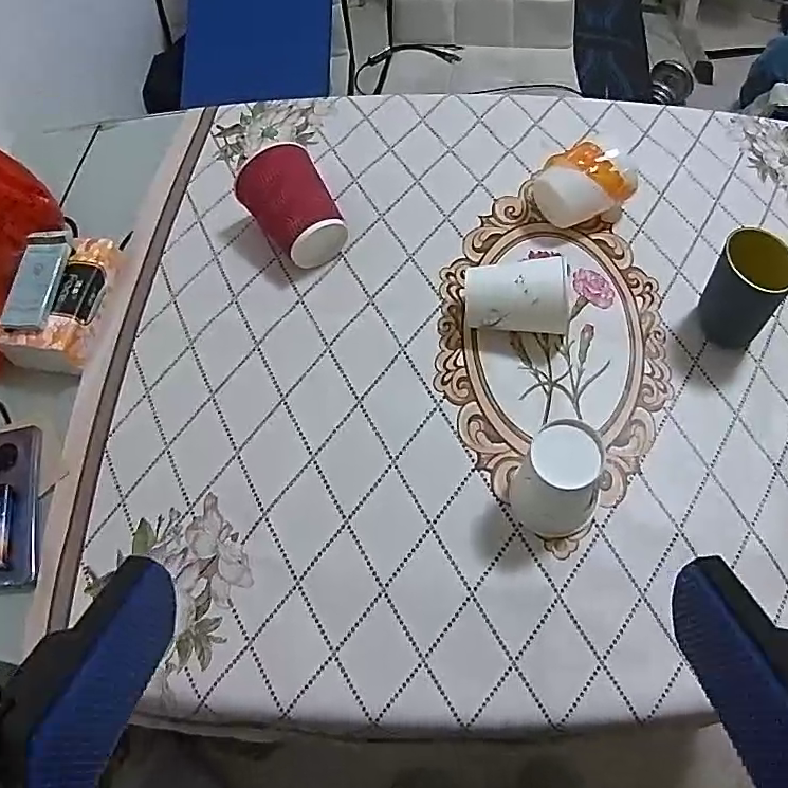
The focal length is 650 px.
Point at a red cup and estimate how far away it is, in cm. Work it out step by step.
Pixel: (291, 202)
Edges: (256, 227), (327, 188)
Size in pixels = √((327 - 256)² + (227 - 188)²) = 81 px
True size ≈ 7.9 cm
Distance from the camera = focal length × true size / size in pixels = 650 × 7.9 / 81 = 63.4 cm
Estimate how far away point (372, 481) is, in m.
0.536
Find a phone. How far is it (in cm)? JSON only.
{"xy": [4, 509], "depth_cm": 51.1}
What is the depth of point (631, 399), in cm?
56.2
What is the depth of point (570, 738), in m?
0.459
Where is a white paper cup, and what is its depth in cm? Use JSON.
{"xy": [559, 477], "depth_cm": 43.7}
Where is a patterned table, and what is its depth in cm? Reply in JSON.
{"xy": [373, 610], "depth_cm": 48.4}
